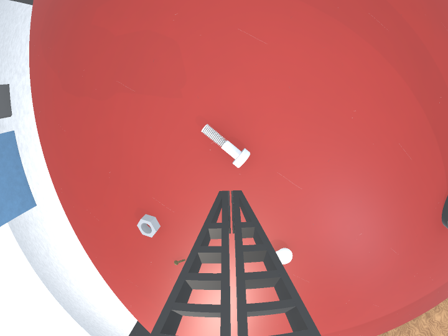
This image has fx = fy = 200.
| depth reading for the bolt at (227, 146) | 183 millimetres |
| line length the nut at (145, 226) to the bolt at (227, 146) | 161 millimetres |
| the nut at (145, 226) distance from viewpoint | 243 millimetres |
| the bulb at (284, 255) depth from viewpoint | 204 millimetres |
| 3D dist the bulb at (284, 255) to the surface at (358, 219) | 101 millimetres |
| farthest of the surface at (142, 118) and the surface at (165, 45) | the surface at (142, 118) |
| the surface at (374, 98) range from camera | 153 millimetres |
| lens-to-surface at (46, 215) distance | 1316 millimetres |
